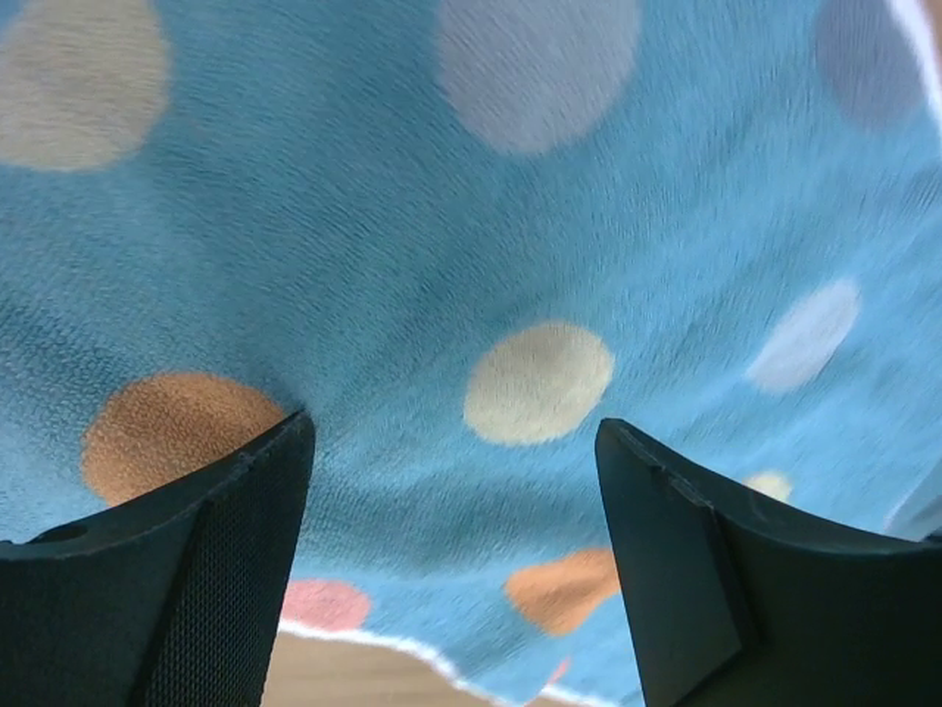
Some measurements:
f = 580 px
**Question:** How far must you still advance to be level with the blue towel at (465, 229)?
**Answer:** 1.2 in

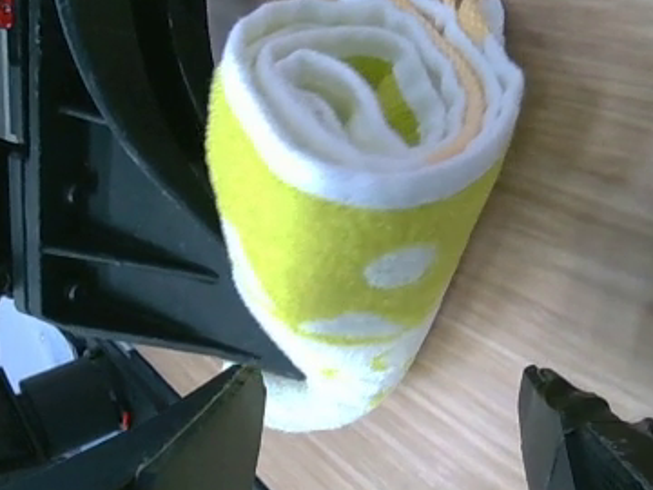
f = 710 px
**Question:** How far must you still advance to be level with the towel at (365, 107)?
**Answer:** 1.3 in

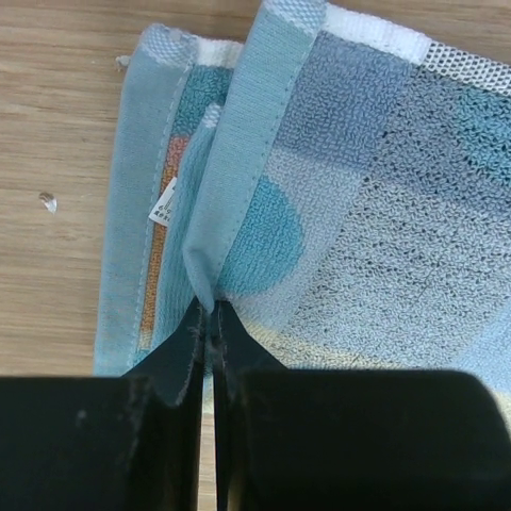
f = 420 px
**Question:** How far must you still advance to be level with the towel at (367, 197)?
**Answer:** 0.5 in

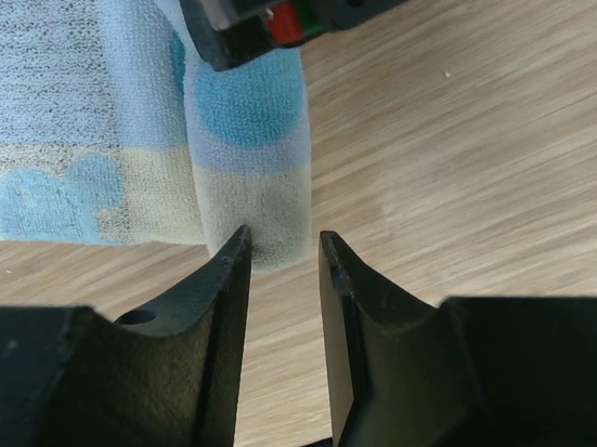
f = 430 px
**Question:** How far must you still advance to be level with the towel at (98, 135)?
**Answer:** 1.5 in

